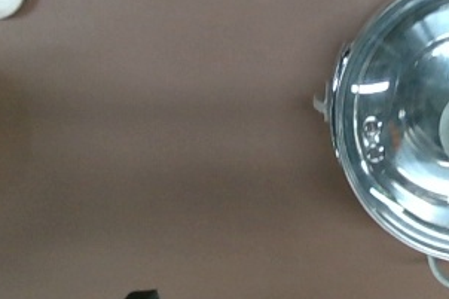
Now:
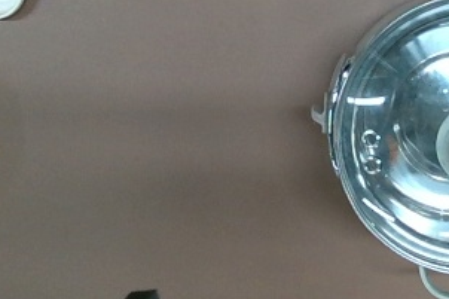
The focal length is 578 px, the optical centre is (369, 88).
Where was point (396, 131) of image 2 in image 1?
[401, 117]
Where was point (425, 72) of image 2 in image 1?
[430, 56]
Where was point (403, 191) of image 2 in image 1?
[410, 178]
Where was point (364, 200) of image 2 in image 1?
[369, 188]
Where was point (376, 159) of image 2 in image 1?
[379, 147]
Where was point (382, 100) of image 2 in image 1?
[386, 86]
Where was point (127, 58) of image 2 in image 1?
[128, 53]
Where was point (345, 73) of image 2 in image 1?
[345, 59]
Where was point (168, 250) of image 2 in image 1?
[177, 245]
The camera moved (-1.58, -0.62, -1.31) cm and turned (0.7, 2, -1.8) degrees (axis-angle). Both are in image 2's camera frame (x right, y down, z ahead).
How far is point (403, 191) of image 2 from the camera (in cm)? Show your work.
Match in image 1: (410, 178)
Lens distortion: small
With the camera's turn undone = (410, 178) rotated by (-0.7, -2, 1.8) degrees = (387, 186)
Disparity in x = 387 - 403 = -16 px
Pixels from centre = 387 - 369 = 18 px
Depth = (focal length * move right - pixels from centre * move ahead) / disparity = (578 * (-1.58) - 18 * (-1.31)) / (-16) = (-913.24 - (-23.58)) / (-16) = -889.66 / (-16) = 55.6 cm
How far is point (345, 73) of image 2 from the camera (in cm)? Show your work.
Match in image 1: (345, 59)
Lens distortion: small
With the camera's turn undone = (345, 59) rotated by (-0.7, -2, 1.8) degrees = (326, 65)
Disparity in x = 326 - 345 = -19 px
Pixels from centre = 326 - 369 = -43 px
Depth = (focal length * move right - pixels from centre * move ahead) / disparity = (578 * (-1.58) - (-43) * (-1.31)) / (-19) = (-913.24 - 56.33) / (-19) = -969.57 / (-19) = 51.0 cm
